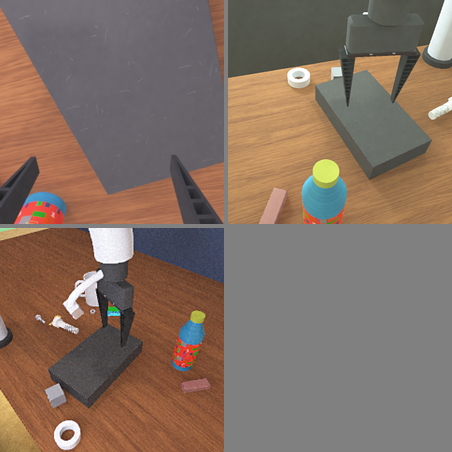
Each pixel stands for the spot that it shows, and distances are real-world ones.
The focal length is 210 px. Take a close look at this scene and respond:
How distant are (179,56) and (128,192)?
0.197 m

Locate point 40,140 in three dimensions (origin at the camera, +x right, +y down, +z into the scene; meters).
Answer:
(-0.083, 0.034, 0.246)

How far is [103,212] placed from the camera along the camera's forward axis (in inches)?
11.63

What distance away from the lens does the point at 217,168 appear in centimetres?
25.3

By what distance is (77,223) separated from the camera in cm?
30.7

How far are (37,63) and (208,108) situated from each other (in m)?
0.143

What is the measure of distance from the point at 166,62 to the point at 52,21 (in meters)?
0.087

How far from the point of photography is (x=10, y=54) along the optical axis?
204mm

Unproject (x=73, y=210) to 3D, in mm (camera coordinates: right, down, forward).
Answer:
(-54, 139, 295)

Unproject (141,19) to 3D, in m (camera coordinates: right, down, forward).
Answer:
(0.021, -0.065, 0.143)

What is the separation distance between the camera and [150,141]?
0.612ft

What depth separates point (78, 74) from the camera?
16.3cm

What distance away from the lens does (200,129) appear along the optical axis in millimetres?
179

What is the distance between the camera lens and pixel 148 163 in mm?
197

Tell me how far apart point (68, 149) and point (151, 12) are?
177mm

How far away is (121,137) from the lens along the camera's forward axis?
186 millimetres

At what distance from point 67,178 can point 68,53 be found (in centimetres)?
17.4
